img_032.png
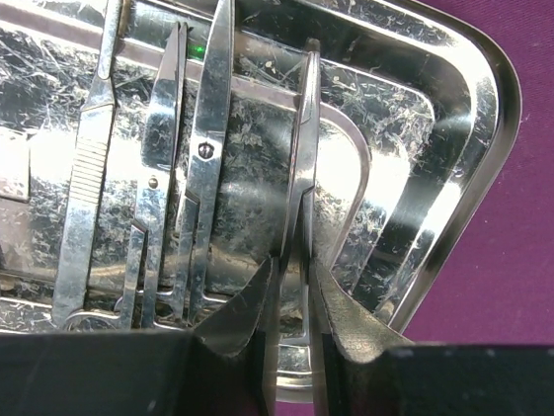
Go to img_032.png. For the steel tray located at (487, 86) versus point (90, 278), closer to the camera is the steel tray located at (487, 86).
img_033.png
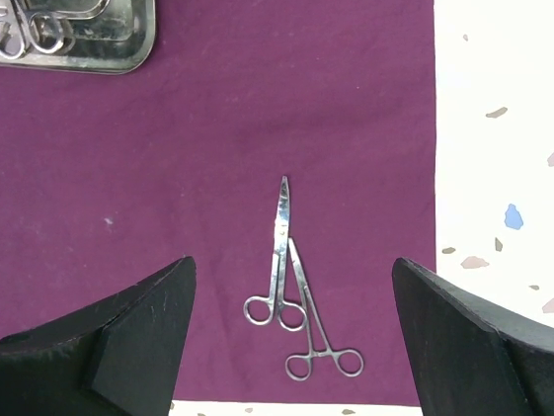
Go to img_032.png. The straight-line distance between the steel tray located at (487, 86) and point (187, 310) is 14 cm.
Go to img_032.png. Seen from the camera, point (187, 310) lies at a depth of 16 cm.
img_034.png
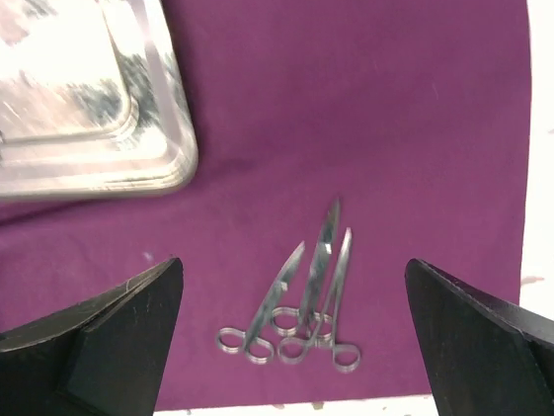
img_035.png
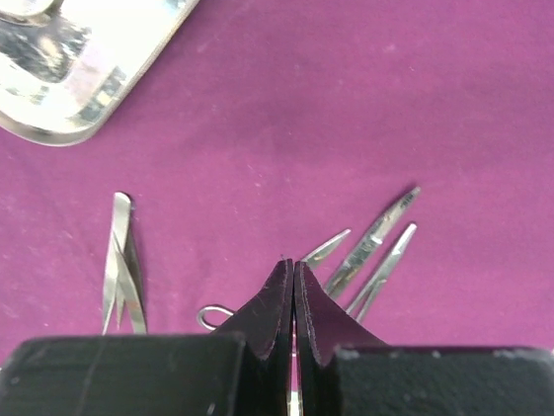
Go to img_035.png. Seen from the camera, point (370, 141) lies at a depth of 17 cm.
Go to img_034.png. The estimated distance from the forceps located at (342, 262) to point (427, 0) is 17 cm.
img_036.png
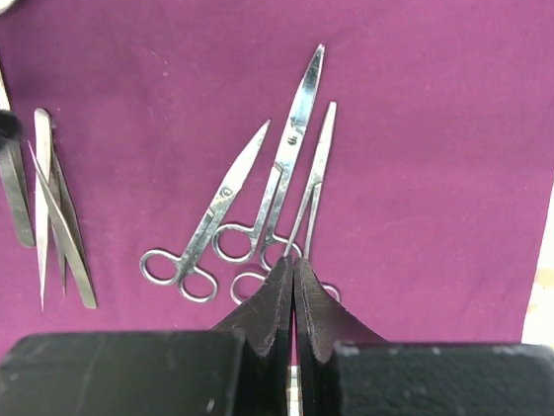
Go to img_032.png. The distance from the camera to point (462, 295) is 17 cm.
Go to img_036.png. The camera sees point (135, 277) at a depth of 26 cm.
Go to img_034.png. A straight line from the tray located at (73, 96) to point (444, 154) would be 23 cm long.
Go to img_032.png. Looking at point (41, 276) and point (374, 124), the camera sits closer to point (374, 124).
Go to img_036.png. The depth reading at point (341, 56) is 18 cm.
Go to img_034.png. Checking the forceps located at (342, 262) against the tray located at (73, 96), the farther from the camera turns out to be the forceps.
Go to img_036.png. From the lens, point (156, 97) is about 20 cm away.
